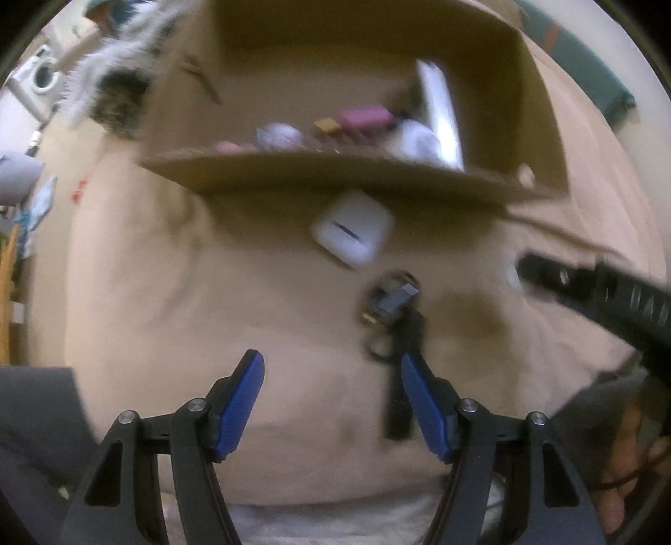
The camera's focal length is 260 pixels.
Need to know the nearer one: the surface at (242, 127) or the surface at (189, 372).
[1] the surface at (242, 127) [2] the surface at (189, 372)
2
What distance is the surface at (203, 104) from the camera at?
[1] 23 centimeters [2] 15 centimeters [3] 35 centimeters [4] 9 centimeters
2
Depth estimate for the surface at (228, 315), please.
[1] 17 centimeters [2] 10 centimeters
1
For the log: distance between the surface at (203, 104) and the surface at (399, 347)?
[1] 24 centimeters [2] 8 centimeters [3] 14 centimeters
1
How far off is the surface at (250, 442) from whoever took this picture?
[1] 15 centimeters [2] 8 centimeters
1
Checking: how far is the surface at (135, 325) from my camera right now?
[1] 11 centimeters [2] 16 centimeters
2
what is distance of the surface at (399, 347) to the camera
[1] 4 centimeters [2] 7 centimeters [3] 11 centimeters [4] 17 centimeters
4
